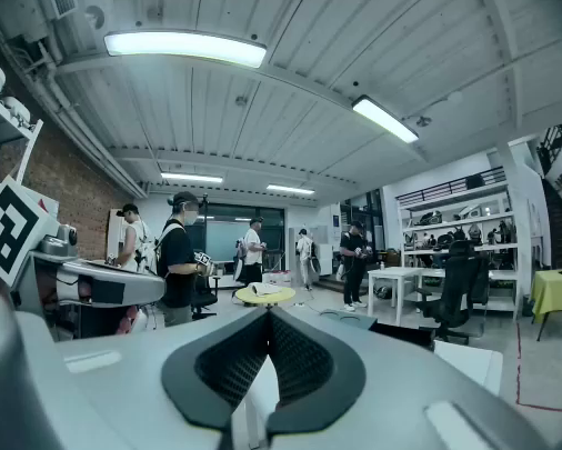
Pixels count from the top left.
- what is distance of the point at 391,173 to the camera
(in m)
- 3.589 metres
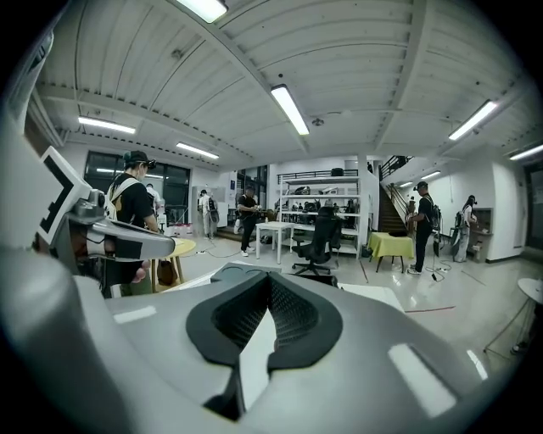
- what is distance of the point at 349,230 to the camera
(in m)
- 2.859 metres
